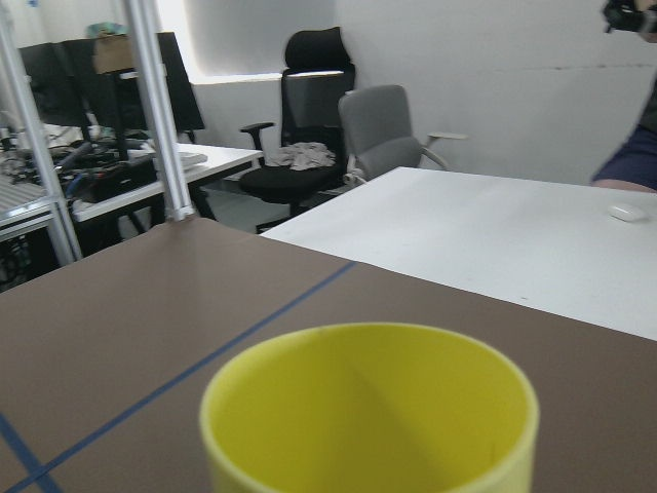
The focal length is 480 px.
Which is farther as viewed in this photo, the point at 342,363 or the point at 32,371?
the point at 32,371

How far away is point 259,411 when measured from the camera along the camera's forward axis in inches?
5.05

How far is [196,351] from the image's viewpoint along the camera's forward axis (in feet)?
1.643

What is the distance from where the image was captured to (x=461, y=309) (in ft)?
1.683

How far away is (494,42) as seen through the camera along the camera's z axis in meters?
1.888

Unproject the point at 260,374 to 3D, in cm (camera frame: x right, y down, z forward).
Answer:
(-1.9, 3.4, 12.9)

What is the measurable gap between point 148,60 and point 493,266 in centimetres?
64.0

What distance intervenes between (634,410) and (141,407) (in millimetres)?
409

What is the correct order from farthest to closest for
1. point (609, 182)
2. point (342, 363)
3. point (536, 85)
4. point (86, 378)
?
point (536, 85) > point (609, 182) > point (86, 378) > point (342, 363)

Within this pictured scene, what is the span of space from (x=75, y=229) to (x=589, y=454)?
1.356 m

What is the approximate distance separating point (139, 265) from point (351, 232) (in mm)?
363

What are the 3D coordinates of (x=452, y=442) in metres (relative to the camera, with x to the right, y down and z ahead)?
(0.034, 0.053, 0.130)

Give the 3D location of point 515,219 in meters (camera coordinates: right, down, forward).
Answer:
(0.331, -0.053, 0.846)

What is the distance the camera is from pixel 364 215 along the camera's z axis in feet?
3.056

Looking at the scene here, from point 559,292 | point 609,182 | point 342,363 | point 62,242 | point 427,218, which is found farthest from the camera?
point 62,242

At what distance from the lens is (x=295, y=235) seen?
871mm

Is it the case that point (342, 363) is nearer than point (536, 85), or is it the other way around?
point (342, 363)

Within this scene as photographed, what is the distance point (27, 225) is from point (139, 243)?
0.601 metres

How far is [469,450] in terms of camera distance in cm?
12.4

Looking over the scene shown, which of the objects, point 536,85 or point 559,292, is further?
point 536,85

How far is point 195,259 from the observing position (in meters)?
0.717

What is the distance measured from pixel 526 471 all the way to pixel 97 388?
467 millimetres

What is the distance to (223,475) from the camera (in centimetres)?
8.9
